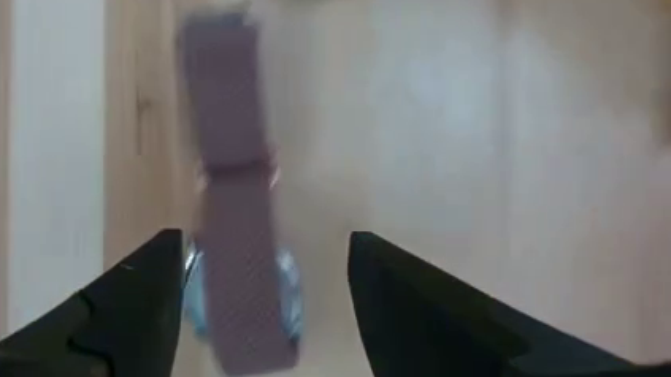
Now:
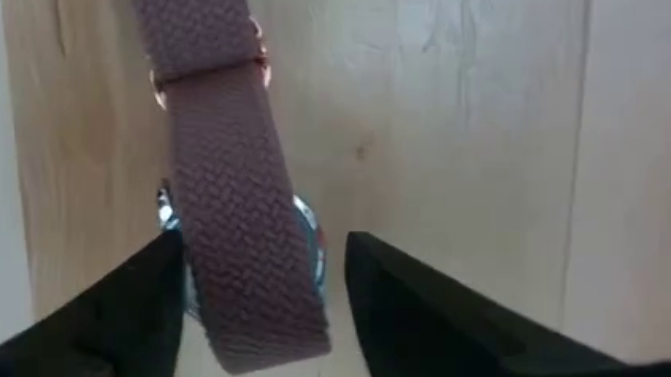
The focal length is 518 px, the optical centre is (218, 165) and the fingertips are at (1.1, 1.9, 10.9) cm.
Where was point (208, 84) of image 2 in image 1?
[235, 179]
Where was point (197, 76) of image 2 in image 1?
[229, 173]
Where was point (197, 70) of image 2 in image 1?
[229, 166]
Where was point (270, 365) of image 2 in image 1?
[257, 374]
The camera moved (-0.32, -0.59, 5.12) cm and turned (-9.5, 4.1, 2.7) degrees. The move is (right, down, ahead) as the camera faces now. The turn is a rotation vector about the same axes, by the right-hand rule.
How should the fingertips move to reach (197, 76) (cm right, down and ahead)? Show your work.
Same point in image 1: (229, 173)
Lens distortion: small, but the parallax is too slight for a reliable depth
Depth ≈ 10.9 cm
Right of the camera = (x − centre x) × depth / focal length = (197 − 218) × 10.9 / 518 = -0.4 cm
Down from the camera = (y − centre y) × depth / focal length = (76 − 165) × 10.9 / 518 = -1.9 cm
From the fingertips = (right, down, depth) − fingertips = (-0.4, -1.9, 10.9) − (1.1, 1.9, 10.9) = (-1.5, -3.8, 0.0) cm
Would closing now pinch that exact spot? no
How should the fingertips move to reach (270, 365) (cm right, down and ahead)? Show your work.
Same point in image 1: (257, 374)
Lens distortion: small
Corrected for the turn = (257, 374) rotated by (9.5, -4.1, -2.7) degrees = (226, 278)
Parallax in y = 278 − 365 = -87 px
Pixels from centre = 278 − 165 = 113 px
Depth = (focal length × move down − pixels from centre × move ahead) / parallax = (518 × (-0.59) − 113 × 5.12) / (-87) = (-305.62 − 578.56) / (-87) = -884.18 / (-87) = 10.2 cm
Right of the camera = (x − centre x) × depth / focal length = (270 − 218) × 10.2 / 518 = 1.0 cm
Down from the camera = (y − centre y) × depth / focal length = (365 − 165) × 10.2 / 518 = 3.9 cm
From the fingertips = (right, down, depth) − fingertips = (1.0, 3.9, 10.2) − (1.1, 1.9, 10.9) = (-0.1, 2.0, -0.7) cm
Would closing now pinch that exact spot? maybe
